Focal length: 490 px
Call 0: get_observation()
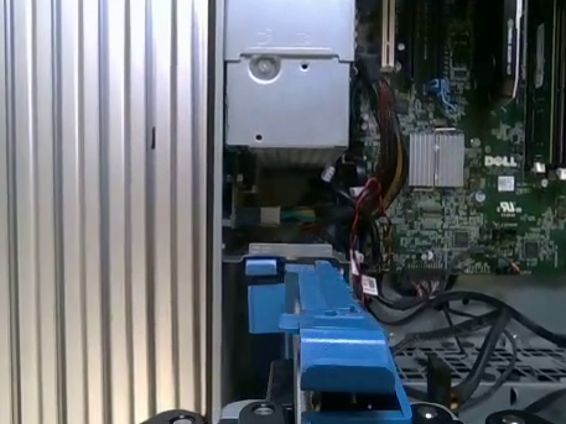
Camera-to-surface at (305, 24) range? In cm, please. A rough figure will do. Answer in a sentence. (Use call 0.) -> That's 25 centimeters.
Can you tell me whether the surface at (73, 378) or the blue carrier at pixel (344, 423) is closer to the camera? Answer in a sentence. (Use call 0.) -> That's the blue carrier at pixel (344, 423).
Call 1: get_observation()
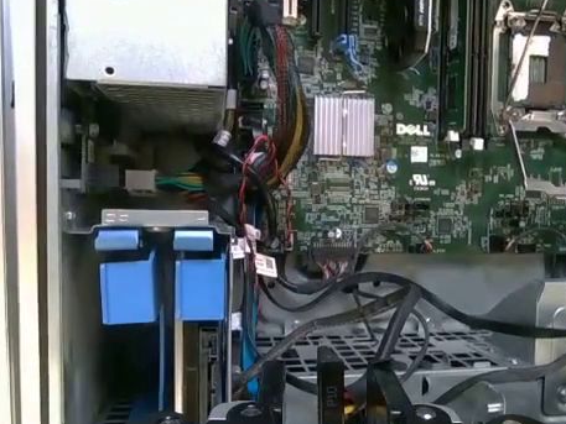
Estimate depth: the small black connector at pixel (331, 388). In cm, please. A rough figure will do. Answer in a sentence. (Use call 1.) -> The camera is 16 centimeters from the small black connector at pixel (331, 388).
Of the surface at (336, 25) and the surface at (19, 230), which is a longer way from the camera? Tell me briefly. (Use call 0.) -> Probably the surface at (19, 230).
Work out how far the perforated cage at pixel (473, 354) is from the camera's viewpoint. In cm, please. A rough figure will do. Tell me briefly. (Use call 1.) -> 32 centimeters.
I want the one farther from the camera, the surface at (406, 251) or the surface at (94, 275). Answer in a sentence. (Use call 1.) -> The surface at (406, 251) is deeper.
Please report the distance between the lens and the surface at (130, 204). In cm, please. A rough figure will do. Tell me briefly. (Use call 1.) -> About 27 centimeters.
